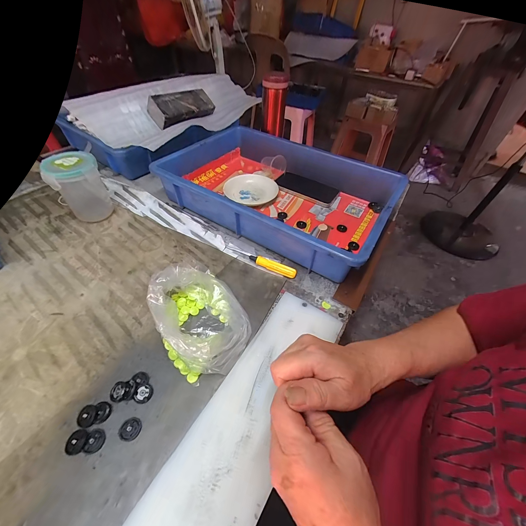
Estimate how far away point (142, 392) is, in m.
0.267
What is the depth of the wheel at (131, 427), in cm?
24.6
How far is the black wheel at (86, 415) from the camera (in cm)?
25.1
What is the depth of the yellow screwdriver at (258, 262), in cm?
40.9
